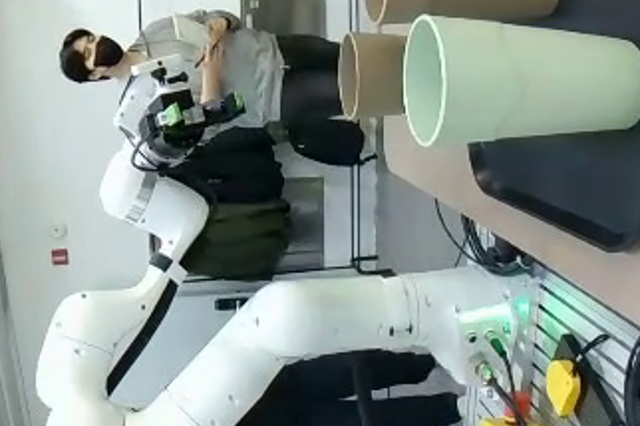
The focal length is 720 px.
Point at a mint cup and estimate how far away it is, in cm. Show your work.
Position in the image: (523, 78)
Edges: (525, 26), (525, 138)
Size in the image = 138 − 26 = 112 px
Actual size ≈ 7.4 cm
Depth = focal length × actual size ÷ size in the image = 720 × 7.4 ÷ 112 = 47.6 cm
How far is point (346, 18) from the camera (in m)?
4.37
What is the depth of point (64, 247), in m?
4.73
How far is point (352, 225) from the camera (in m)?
4.70
